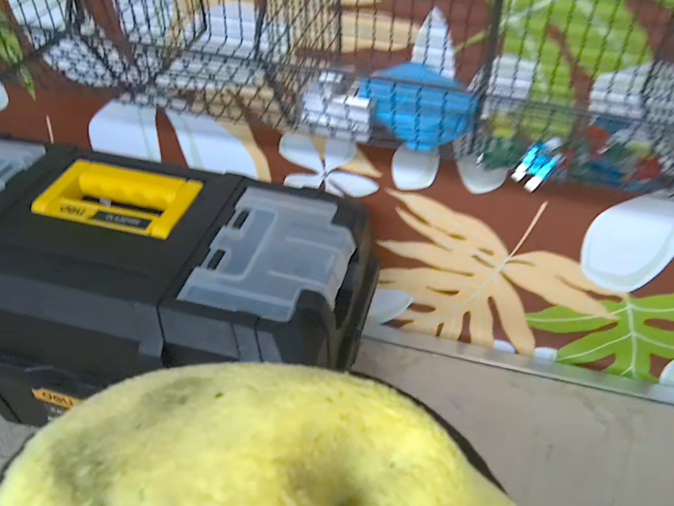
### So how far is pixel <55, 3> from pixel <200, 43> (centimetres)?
I'd say 13.7 cm.

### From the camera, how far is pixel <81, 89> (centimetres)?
It's roughly 55.1 cm from the lens.

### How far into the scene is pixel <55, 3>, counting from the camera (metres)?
0.508 m from the camera.

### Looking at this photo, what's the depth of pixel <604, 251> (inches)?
The camera is 19.7 in from pixel <604, 251>.

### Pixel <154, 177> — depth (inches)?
I'd say 18.7 in.

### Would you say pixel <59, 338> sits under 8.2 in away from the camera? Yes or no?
no

